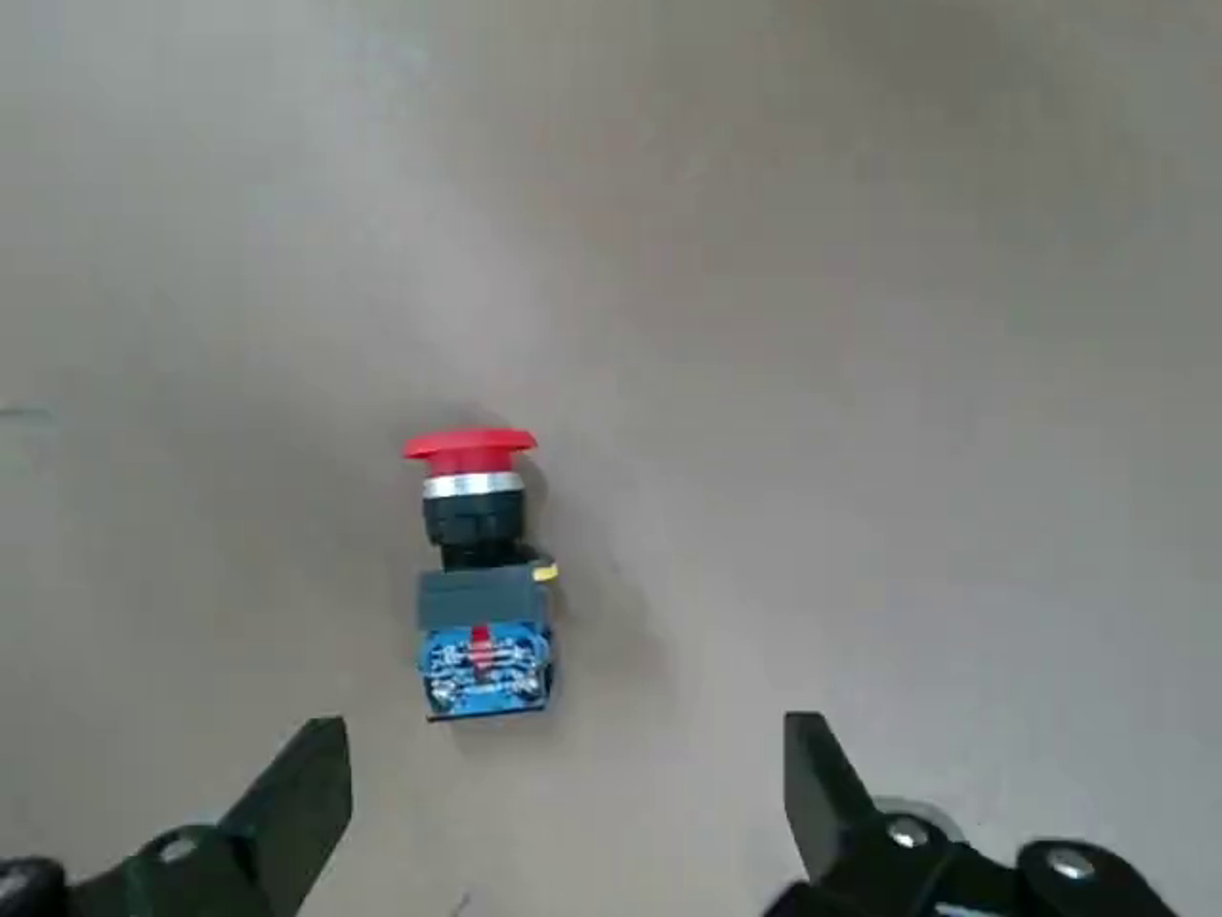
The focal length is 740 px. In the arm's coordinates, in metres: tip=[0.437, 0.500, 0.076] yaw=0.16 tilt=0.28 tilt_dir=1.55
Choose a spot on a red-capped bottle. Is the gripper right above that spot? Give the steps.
Red-capped bottle: pixel (476, 574)
Spot straight below the gripper: (575, 679)
Error right in the image ≈ -0.025 m
Error up in the image ≈ 0.031 m
Image right, in the arm's axes = (cos(yaw), sin(yaw)) = (cos(0.16), sin(0.16)) = (0.987, 0.159)
Image up, in the arm's axes = (-sin(yaw), cos(yaw)) = (-0.159, 0.987)
Move = error right * image right + error up * image up = -0.025 * (0.987, 0.159) + 0.031 * (-0.159, 0.987) = (-0.030, 0.027) m
Goal = tip + move = (0.437, 0.500) + (-0.030, 0.027) = (0.407, 0.527) m
Distance to move = sqrt((-0.030)^2 + 0.027^2) = 0.040 m
Lined up (within 0.02 m)? 0.040 >= 0.02, so no
